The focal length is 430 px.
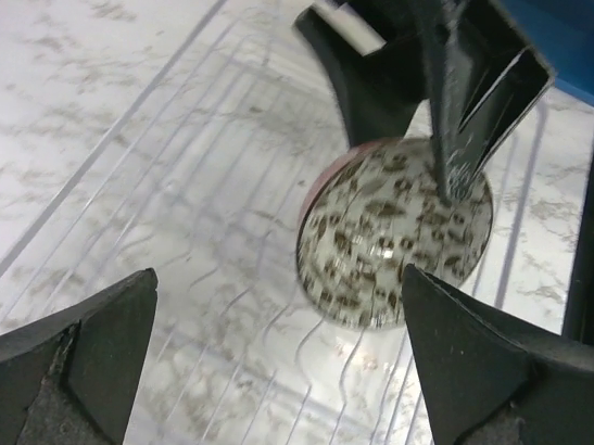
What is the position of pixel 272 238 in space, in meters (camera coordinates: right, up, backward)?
(-0.024, -0.015, -0.410)

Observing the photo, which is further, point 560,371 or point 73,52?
point 73,52

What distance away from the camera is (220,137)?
445 mm

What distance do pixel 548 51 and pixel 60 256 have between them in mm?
638

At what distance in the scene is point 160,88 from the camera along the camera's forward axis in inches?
17.98

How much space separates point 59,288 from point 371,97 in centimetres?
29.7

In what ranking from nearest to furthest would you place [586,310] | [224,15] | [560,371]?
[560,371] < [586,310] < [224,15]

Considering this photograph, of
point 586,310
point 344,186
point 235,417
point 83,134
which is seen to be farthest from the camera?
point 586,310

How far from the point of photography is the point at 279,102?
47.8 centimetres

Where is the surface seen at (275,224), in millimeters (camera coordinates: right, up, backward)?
(-21, -2, -417)

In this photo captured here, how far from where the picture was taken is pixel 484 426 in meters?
0.089

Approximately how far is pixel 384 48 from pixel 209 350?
26.8 centimetres

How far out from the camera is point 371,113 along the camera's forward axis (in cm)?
27.4

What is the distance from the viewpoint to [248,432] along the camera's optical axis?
338 mm

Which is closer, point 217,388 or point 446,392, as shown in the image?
point 446,392

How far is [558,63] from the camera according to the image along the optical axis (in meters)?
0.570

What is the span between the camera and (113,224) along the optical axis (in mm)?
386

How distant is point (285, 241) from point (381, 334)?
125mm

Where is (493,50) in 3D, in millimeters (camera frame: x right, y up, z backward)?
(96, 84, -210)

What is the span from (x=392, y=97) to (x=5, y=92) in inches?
15.26

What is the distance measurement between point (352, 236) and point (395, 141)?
0.060m

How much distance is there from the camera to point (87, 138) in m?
0.417

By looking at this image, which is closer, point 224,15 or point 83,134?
point 83,134
